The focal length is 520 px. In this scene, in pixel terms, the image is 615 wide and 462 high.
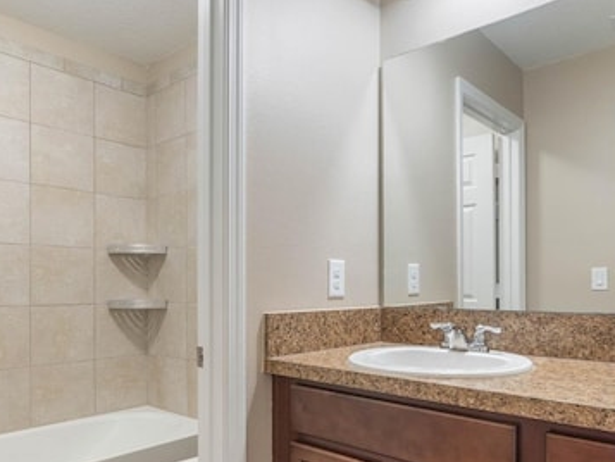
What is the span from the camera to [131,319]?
2.96m

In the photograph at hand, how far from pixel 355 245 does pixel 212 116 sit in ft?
2.09

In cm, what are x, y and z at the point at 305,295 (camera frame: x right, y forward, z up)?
(0, 160, -20)

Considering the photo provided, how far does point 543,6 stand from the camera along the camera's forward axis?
5.18ft

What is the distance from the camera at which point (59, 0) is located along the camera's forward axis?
2.53m

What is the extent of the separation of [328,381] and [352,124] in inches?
36.1

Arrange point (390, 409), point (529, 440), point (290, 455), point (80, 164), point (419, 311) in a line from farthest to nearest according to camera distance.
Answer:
point (80, 164) > point (419, 311) > point (290, 455) > point (390, 409) > point (529, 440)

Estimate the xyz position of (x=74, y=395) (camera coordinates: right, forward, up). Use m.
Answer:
(-1.18, 2.70, -0.85)

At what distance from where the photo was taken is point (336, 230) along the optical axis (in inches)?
67.9

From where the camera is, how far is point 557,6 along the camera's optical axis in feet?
5.11

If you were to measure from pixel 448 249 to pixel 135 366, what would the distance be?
198cm

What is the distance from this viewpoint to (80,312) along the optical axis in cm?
276

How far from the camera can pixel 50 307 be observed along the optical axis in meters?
2.66

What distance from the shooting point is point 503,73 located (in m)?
1.70

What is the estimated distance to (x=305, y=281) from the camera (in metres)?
1.61

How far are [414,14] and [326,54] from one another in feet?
1.28

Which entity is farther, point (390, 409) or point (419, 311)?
point (419, 311)

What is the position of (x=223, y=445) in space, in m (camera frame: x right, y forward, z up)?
(-0.22, 1.36, -0.57)

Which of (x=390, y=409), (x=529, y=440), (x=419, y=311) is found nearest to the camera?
(x=529, y=440)

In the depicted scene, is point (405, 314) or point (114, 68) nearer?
point (405, 314)

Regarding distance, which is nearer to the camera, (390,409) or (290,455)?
(390,409)

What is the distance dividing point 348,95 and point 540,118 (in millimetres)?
634

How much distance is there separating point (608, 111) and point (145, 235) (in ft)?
7.90
